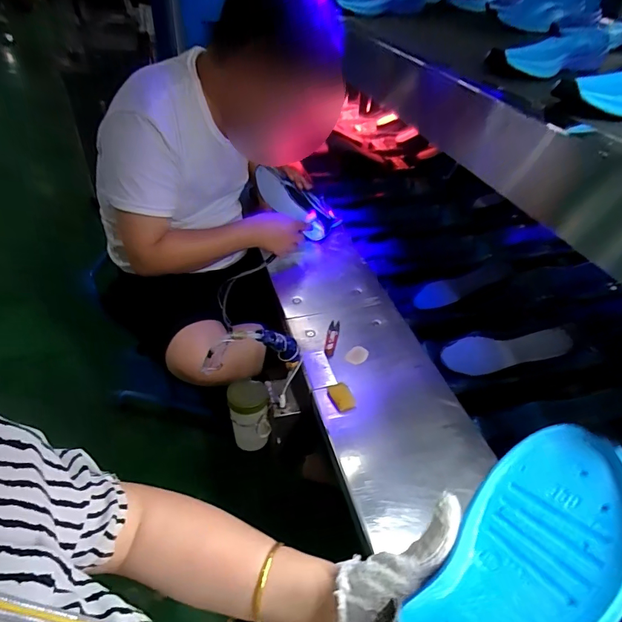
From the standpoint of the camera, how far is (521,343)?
0.843 meters

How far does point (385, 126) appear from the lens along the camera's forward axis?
6.637 ft

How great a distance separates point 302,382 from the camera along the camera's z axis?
2.574ft

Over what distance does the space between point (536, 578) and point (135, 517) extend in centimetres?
28.7

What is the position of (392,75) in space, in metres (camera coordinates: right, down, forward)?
(0.192, -0.565, 1.092)

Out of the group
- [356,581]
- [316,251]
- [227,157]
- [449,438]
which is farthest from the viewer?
[316,251]

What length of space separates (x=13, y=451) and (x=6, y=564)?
6.5cm

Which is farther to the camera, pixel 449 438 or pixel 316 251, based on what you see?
pixel 316 251

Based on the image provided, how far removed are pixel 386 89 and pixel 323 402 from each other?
2.770 feet

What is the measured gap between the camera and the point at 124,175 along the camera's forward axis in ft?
2.689

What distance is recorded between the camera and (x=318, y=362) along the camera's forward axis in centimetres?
78.3

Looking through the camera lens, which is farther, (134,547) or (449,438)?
(449,438)

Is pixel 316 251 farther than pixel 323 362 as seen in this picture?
Yes

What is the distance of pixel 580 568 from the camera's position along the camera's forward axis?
26.0 cm

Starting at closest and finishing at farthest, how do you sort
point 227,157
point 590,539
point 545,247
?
point 590,539, point 227,157, point 545,247

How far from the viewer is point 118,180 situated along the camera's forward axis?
32.51 inches

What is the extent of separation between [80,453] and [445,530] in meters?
0.267

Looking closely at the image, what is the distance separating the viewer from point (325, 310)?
916 mm

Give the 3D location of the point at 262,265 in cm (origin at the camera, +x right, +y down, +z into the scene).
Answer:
(-11.8, -10.4, 100.5)

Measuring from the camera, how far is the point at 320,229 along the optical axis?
1081 millimetres

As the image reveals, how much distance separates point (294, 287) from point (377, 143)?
45.66 inches

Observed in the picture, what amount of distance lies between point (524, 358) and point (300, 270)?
508mm

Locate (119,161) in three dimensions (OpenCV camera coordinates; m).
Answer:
(-0.372, -0.287, 0.817)
